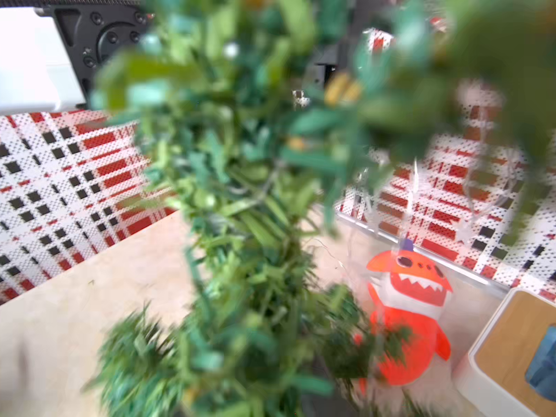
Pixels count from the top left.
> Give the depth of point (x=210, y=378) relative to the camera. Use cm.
6.1
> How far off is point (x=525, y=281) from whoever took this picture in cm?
47.7
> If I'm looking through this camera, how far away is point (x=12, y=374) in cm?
35.7
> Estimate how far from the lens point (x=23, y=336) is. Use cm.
40.6
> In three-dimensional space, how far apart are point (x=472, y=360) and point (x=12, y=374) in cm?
69.4
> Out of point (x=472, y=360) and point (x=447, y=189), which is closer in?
point (x=472, y=360)
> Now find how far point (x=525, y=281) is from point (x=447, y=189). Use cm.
20.4
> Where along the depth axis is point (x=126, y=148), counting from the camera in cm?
58.2
